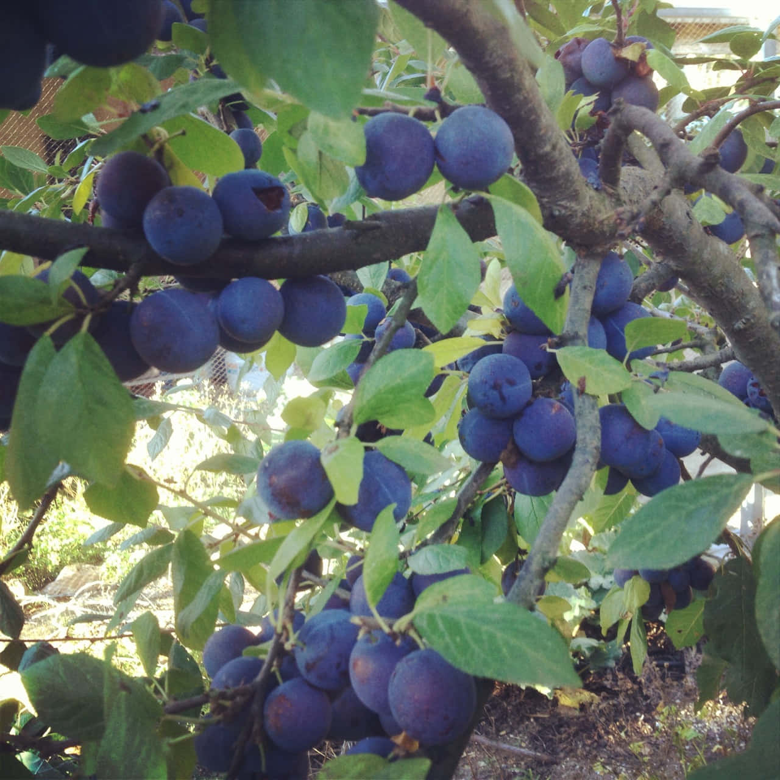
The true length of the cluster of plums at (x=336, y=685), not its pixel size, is 11 cm.
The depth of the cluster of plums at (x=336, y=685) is 33 cm.
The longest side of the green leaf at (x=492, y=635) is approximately 5 cm.
